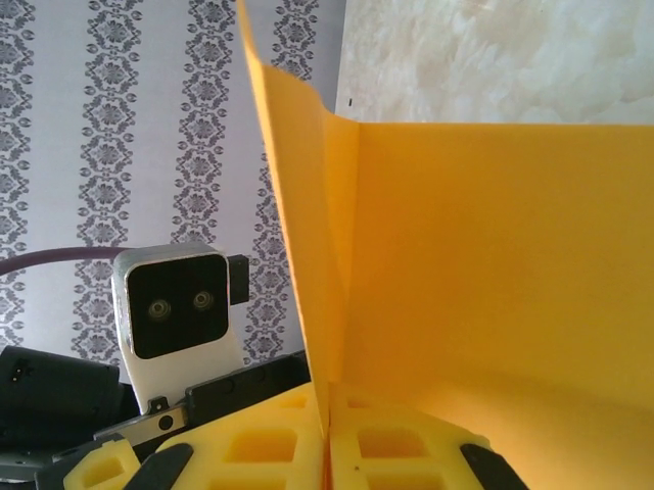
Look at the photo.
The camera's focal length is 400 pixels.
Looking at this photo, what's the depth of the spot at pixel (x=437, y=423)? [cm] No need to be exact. ~7 cm
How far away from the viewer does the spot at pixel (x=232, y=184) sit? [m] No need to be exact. ~0.66 m
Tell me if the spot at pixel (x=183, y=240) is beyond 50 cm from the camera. yes
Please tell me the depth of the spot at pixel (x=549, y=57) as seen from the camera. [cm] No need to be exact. ~24 cm
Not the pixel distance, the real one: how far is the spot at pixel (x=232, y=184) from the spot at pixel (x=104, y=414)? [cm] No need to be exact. ~50 cm
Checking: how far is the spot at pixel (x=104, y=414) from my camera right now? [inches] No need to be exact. ~8 in
